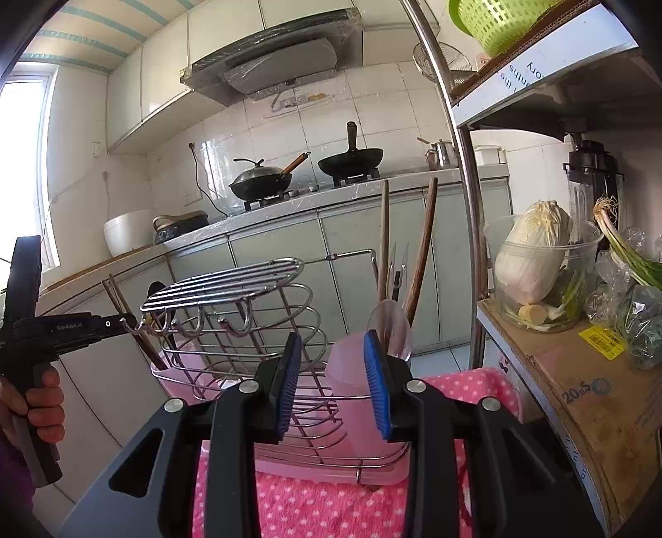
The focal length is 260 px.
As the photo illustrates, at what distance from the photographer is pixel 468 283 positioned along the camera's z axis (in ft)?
3.079

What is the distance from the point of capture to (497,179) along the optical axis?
79.6 cm

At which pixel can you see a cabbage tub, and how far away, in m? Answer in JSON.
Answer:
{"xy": [533, 265], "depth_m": 0.285}

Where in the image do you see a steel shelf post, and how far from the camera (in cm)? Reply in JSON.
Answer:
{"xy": [467, 206], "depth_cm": 43.1}

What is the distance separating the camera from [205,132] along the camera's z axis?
1.375 metres

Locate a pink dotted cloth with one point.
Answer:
(323, 509)

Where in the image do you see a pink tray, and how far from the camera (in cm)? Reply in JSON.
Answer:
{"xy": [331, 472], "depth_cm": 20.0}

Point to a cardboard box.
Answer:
(591, 406)

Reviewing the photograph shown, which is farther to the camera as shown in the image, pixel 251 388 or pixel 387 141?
pixel 387 141

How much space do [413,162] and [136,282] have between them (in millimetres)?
1535

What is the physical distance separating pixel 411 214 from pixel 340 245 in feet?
0.945

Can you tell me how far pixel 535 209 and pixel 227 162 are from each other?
5.319 feet

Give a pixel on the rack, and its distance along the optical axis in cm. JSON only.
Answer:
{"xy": [232, 282], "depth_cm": 17.2}

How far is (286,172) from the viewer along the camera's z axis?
1.077 metres

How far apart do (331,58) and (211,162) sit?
994 mm

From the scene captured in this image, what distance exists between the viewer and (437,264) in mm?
931

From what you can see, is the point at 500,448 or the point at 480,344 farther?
the point at 480,344

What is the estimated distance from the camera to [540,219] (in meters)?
0.313

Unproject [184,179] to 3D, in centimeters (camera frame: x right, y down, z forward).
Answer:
(-103.5, -65.4, 148.7)

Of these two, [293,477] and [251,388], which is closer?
[251,388]

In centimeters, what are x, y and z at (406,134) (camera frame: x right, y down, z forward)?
(42.8, -80.4, 127.7)

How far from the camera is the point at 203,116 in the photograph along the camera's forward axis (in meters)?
1.302

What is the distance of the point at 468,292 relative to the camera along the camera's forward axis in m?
0.952
